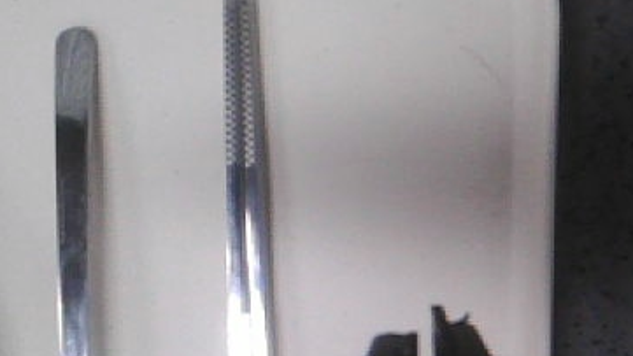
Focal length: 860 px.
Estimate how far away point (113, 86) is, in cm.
21.2
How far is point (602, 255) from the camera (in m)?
0.211
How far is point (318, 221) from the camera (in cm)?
21.2
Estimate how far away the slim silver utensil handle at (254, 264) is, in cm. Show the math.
Actual span ≈ 1.0 cm
Edges: (228, 265), (270, 264)
Span in the image = √((270 - 228)² + (265 - 264)²) = 42 px
Distance from the camera = focal length · actual span / span in the image = 860 · 1.0 / 42 = 20.5 cm
